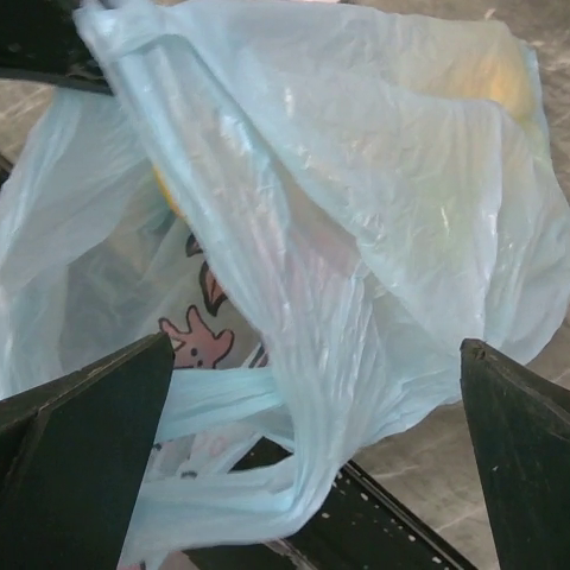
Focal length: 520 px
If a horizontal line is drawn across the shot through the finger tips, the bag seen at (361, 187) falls above it.
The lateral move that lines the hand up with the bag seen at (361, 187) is 14 mm right.
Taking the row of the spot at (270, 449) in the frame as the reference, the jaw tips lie above it.
